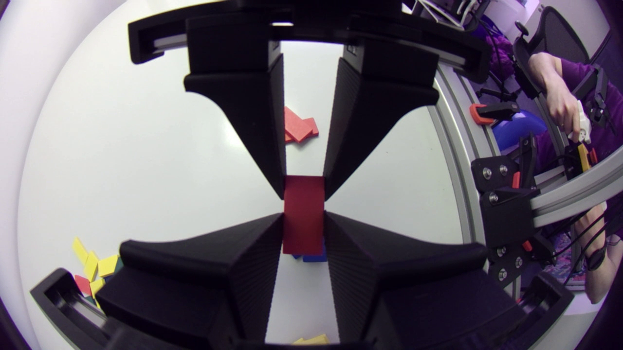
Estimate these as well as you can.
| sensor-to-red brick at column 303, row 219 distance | 14.0 centimeters |
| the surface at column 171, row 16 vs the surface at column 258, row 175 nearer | the surface at column 171, row 16 |
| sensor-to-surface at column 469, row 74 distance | 7.7 centimeters |
